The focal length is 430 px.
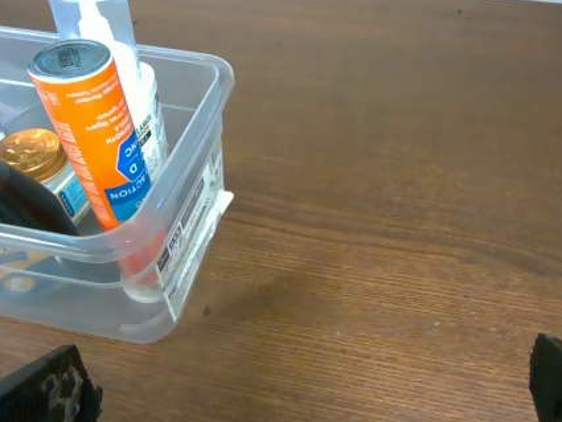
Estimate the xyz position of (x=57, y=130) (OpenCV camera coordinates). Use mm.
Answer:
(-81, -29, 158)

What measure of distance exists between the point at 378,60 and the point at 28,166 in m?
0.32

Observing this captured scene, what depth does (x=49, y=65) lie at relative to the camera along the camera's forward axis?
0.14 meters

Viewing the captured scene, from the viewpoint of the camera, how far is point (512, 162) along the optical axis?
0.32 meters

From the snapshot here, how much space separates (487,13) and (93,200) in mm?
498

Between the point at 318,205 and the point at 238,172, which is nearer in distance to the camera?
the point at 318,205

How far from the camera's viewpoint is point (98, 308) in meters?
0.20

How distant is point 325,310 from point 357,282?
0.088ft

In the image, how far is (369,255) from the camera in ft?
0.87

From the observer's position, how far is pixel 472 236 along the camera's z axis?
0.28 metres

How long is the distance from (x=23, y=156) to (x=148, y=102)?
0.277ft

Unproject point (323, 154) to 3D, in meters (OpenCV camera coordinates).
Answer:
(0.033, -0.043, 0.327)

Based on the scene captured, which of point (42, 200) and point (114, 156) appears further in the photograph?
point (42, 200)

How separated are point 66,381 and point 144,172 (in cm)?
11.3

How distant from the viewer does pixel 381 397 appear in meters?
0.21

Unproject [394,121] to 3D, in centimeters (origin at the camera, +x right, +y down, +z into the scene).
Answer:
(9.5, -7.5, 35.5)

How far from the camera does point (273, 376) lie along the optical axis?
216mm

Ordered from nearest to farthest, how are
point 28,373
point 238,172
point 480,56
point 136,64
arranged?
1. point 28,373
2. point 136,64
3. point 238,172
4. point 480,56

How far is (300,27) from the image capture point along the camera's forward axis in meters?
0.46

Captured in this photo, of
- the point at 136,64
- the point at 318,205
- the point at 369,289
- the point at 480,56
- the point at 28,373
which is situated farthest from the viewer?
the point at 480,56

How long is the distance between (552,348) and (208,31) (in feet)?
1.47

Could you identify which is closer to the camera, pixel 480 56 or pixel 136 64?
pixel 136 64

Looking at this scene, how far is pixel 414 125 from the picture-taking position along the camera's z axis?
1.155 feet
